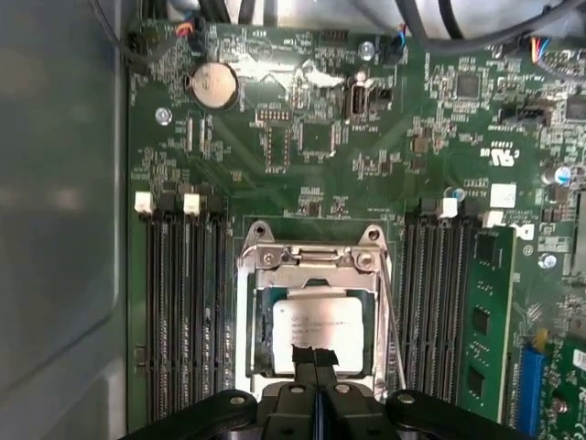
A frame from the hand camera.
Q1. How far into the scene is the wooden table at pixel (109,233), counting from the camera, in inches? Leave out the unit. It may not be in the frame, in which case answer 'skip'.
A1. skip

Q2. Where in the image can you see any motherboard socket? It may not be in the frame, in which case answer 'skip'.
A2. (312,260)

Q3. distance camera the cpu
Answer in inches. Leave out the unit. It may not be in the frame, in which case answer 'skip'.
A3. 6.8

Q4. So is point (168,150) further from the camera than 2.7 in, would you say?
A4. Yes.

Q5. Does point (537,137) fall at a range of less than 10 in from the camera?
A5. Yes.

